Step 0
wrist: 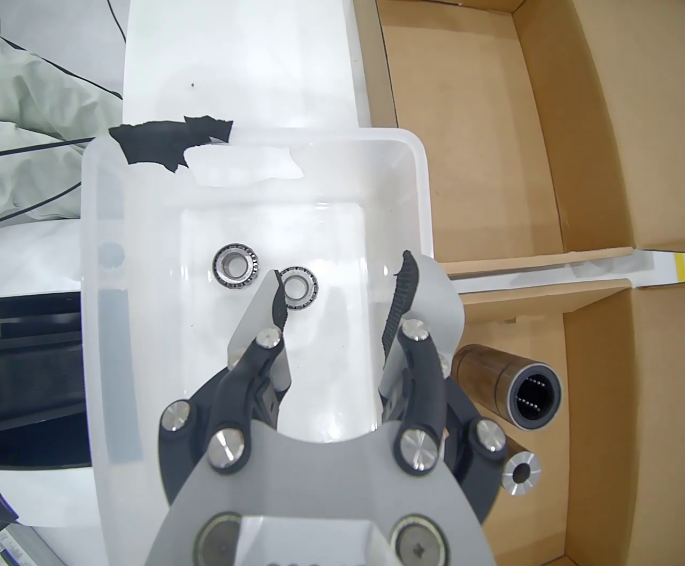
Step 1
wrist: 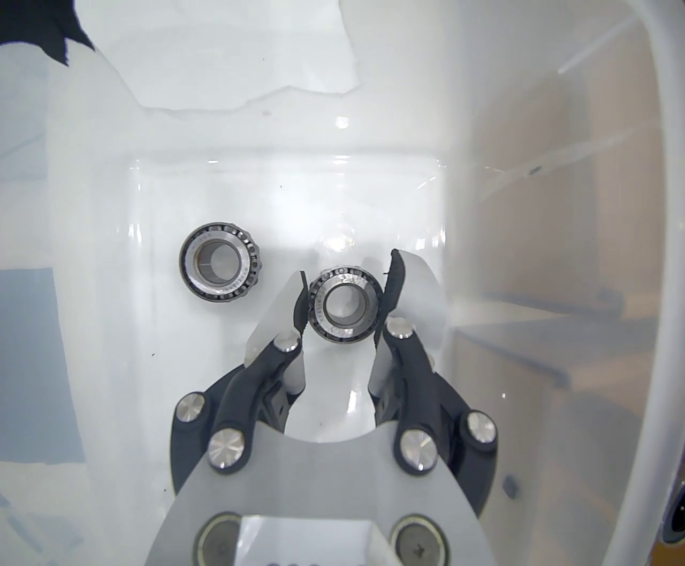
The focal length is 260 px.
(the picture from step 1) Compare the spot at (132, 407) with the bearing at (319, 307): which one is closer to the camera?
the bearing at (319, 307)
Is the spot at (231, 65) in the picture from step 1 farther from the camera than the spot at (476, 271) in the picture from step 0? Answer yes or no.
no
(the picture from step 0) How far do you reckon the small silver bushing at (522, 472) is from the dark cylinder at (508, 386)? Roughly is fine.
9 cm
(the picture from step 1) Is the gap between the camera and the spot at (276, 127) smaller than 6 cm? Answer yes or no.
no
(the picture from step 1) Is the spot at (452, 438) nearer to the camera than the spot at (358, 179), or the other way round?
the spot at (452, 438)
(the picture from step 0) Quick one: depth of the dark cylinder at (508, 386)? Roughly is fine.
17 cm
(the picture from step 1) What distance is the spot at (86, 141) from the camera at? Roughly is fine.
12 cm
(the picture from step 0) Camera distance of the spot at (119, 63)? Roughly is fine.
78 cm
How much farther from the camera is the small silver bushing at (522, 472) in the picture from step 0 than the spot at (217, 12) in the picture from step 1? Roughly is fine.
6 cm
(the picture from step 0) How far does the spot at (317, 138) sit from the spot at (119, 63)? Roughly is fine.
113 cm
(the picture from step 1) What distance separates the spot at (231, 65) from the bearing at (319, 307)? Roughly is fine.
13 cm
